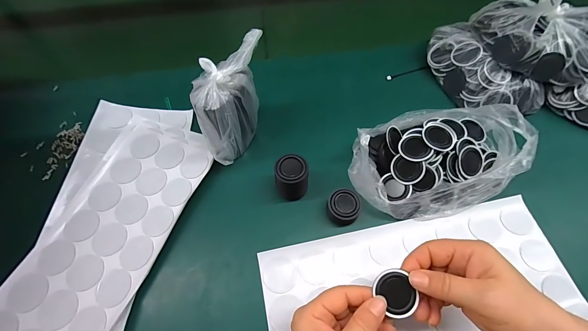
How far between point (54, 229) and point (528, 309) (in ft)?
1.567

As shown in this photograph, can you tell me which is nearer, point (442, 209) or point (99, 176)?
point (442, 209)

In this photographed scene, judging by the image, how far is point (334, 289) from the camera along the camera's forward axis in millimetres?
261

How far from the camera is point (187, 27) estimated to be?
100.5 centimetres

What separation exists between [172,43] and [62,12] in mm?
304

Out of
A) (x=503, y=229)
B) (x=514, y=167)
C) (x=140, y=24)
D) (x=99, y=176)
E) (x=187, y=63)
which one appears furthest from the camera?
(x=187, y=63)

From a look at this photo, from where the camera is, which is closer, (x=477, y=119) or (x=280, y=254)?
(x=280, y=254)

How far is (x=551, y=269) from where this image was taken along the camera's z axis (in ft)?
1.063

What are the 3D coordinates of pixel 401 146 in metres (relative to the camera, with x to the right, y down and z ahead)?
(0.132, -0.023, 0.360)

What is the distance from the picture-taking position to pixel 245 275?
1.095 feet

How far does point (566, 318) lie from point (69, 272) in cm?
47.1

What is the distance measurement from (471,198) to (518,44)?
20.8cm

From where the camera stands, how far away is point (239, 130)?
0.358m

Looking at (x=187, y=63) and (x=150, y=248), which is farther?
(x=187, y=63)

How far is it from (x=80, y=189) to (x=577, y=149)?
672 mm

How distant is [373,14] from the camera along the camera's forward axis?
689 millimetres

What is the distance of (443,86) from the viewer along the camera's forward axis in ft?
1.472

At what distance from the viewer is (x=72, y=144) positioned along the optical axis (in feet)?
1.375

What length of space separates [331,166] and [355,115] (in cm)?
10.1

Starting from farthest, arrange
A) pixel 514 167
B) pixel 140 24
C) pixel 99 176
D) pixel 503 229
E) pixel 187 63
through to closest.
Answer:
pixel 187 63, pixel 140 24, pixel 99 176, pixel 503 229, pixel 514 167

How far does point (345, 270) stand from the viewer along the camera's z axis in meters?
0.332

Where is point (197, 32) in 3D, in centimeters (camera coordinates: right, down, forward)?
(-33.8, -46.7, 102.9)

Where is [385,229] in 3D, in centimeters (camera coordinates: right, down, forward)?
(11.1, 7.8, 35.5)
